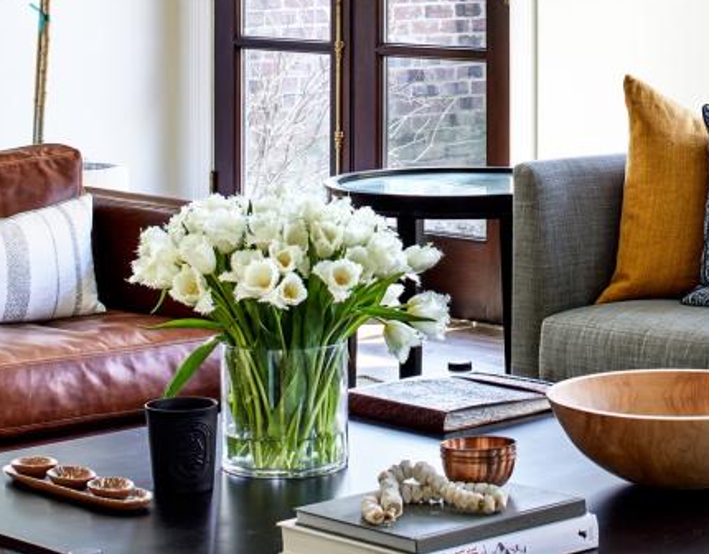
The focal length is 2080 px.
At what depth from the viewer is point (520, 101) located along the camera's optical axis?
6382 millimetres

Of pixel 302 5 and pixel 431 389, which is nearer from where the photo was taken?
pixel 431 389

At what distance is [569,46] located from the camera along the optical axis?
245 inches

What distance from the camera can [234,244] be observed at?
114 inches

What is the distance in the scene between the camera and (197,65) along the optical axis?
293 inches

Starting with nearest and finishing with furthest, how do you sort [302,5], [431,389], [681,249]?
[431,389]
[681,249]
[302,5]

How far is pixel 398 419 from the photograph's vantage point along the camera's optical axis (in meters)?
3.29

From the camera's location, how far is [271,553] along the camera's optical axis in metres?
2.60

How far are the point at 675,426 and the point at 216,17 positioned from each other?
4862 millimetres

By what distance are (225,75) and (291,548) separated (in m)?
4.96

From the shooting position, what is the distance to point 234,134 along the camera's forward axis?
7415mm

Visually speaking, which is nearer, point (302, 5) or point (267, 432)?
point (267, 432)

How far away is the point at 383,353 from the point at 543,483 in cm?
362

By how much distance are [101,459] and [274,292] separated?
1.48 feet

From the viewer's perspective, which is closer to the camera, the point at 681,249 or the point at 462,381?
the point at 462,381

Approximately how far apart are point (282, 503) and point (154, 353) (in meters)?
1.69

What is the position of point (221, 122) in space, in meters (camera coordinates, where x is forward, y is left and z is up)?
(7.43, 0.47, 0.55)

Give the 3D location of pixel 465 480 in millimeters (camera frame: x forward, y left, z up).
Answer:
(2688, -143, -261)

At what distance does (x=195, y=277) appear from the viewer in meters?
2.89

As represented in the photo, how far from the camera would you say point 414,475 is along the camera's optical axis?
261 centimetres

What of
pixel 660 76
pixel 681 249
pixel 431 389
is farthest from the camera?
pixel 660 76

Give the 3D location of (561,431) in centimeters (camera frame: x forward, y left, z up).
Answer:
(322, -32, -24)

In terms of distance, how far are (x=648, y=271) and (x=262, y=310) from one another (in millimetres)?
1710
